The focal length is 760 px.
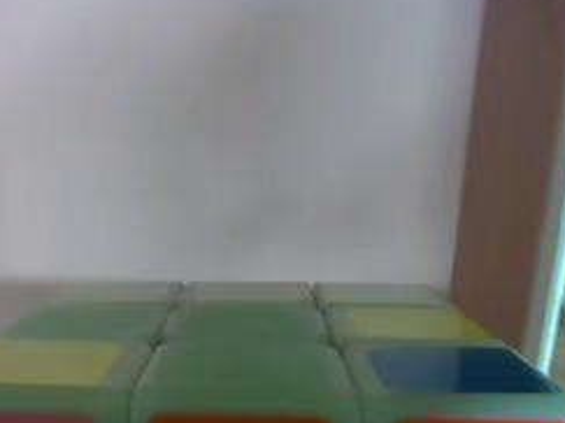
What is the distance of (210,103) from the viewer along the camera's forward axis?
0.843ft

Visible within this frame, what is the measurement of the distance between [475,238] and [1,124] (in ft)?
0.54

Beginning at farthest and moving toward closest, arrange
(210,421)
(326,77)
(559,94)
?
(326,77), (559,94), (210,421)

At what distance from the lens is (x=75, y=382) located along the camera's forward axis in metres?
0.06

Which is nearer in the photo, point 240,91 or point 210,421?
point 210,421

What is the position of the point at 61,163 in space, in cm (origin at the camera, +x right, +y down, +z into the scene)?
(-7.7, -1.6, 26.2)

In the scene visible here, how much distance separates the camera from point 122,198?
0.872 feet

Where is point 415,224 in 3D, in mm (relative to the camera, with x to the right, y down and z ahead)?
(46, 5, 271)

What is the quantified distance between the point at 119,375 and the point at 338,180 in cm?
20.5

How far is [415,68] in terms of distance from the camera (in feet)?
0.84

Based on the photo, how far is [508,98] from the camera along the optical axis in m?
0.22

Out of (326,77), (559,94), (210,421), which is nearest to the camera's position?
(210,421)

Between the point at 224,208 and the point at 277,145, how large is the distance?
29 mm

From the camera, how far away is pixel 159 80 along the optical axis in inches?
10.02

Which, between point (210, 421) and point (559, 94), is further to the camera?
point (559, 94)

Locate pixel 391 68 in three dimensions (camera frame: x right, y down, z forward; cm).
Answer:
(3.5, -4.6, 25.5)

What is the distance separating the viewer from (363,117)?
0.853ft

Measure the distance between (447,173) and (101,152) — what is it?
12.0 centimetres

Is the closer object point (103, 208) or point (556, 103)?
point (556, 103)

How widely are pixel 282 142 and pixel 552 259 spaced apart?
107 mm

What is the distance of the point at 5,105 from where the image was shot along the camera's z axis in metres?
0.26

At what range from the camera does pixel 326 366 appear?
0.229 ft

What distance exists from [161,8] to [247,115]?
0.04 metres
